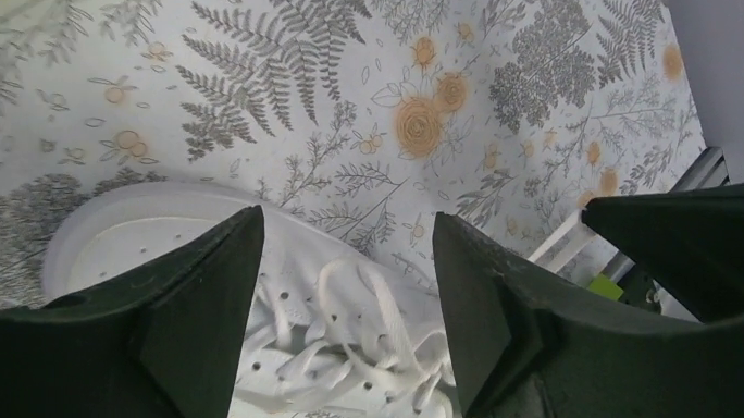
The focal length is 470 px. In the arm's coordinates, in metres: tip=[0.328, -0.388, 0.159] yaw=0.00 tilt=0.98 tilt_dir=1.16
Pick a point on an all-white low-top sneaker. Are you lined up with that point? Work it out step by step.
All-white low-top sneaker: pixel (345, 353)
Spot straight below the gripper: (222, 195)
Error right in the picture ≈ 0.039 m
Error up in the picture ≈ -0.073 m
Picture right, in the arm's axes = (cos(yaw), sin(yaw)) = (cos(0.00), sin(0.00)) = (1.000, 0.000)
Picture up, in the arm's axes = (-sin(yaw), cos(yaw)) = (0.000, 1.000)
Move = error right × picture right + error up × picture up = 0.039 × (1.000, 0.000) + (-0.073) × (0.000, 1.000) = (0.039, -0.073) m
Target = tip + move = (0.328, -0.388) + (0.039, -0.073) = (0.367, -0.461) m
Distance to move = √(0.039² + (-0.073)²) = 0.083 m
Lined up (within 0.02 m)? 0.083 ≥ 0.02, so no
